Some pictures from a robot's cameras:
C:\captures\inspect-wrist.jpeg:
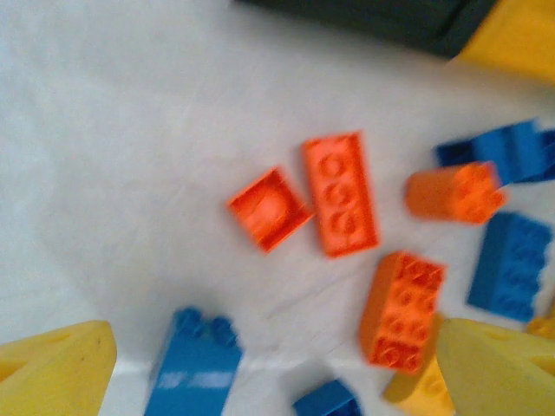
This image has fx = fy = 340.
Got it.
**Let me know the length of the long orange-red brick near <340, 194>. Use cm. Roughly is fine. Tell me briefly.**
Around 6 cm long.

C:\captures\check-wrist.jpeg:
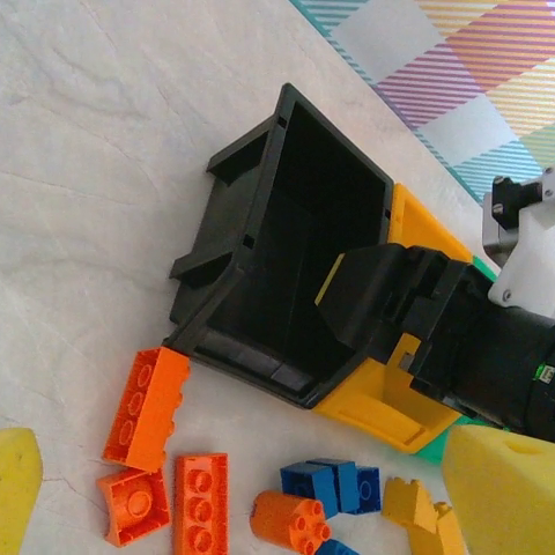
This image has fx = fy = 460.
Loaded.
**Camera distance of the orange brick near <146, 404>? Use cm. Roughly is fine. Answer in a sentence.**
That's 24 cm.

